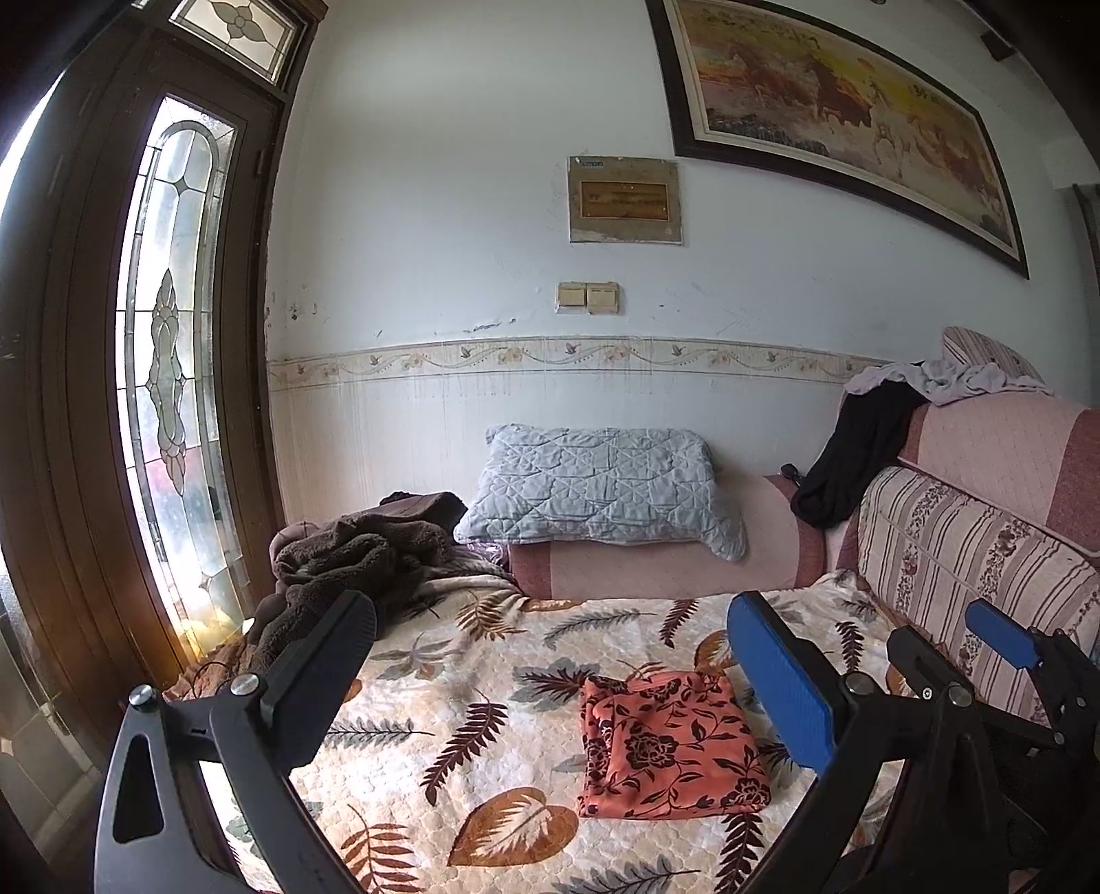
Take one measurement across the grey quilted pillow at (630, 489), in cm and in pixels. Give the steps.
Physical size: about 55.9 cm
Edge pixels: (479, 479), (722, 496)
Size in the image = sqrt((722 - 479)^2 + (496 - 479)^2) = 244 px
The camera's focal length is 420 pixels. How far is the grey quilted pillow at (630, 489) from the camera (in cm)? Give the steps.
Distance from the camera = focal length * physical size / size in the image = 420 * 55.9 / 244 = 96.2 cm
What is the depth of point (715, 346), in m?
1.11
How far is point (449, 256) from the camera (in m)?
1.11
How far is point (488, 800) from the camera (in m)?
0.41
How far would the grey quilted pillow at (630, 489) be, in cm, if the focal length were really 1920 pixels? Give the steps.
Distance from the camera = focal length * physical size / size in the image = 1920 * 55.9 / 244 = 439.9 cm
